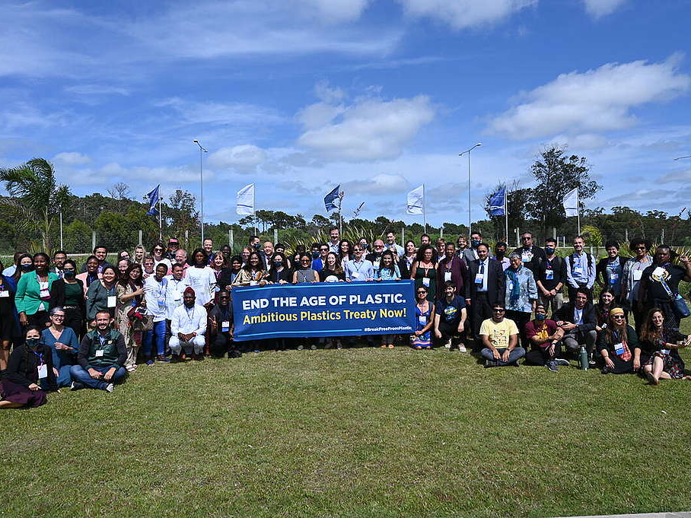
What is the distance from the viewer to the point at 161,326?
831 cm

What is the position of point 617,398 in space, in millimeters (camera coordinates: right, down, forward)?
(3039, 1565, 6111)

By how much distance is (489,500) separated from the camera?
383 cm

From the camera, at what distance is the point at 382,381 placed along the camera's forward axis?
276 inches

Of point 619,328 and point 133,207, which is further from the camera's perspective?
point 133,207

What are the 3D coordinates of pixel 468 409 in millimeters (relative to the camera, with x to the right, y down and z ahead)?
(1309, 1606, 5838)

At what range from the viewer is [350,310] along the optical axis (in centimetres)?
924

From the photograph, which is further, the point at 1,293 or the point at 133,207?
the point at 133,207

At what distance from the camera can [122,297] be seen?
7.83m

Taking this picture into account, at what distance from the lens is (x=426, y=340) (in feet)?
29.6

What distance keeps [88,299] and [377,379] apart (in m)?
4.23

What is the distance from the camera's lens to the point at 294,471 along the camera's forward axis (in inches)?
171

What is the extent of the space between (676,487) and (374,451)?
228 cm

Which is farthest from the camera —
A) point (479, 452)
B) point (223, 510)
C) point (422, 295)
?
point (422, 295)

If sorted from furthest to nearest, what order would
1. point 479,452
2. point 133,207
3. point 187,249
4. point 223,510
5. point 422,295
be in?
1. point 133,207
2. point 187,249
3. point 422,295
4. point 479,452
5. point 223,510

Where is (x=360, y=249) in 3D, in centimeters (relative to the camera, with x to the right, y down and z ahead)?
(27, -18, 982)

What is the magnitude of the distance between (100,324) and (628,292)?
24.0 feet

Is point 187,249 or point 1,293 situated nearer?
point 1,293

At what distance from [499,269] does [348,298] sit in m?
2.51

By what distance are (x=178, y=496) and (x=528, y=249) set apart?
720 cm

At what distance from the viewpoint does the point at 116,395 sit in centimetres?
650

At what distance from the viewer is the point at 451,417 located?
18.3 feet

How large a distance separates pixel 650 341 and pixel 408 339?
12.9ft
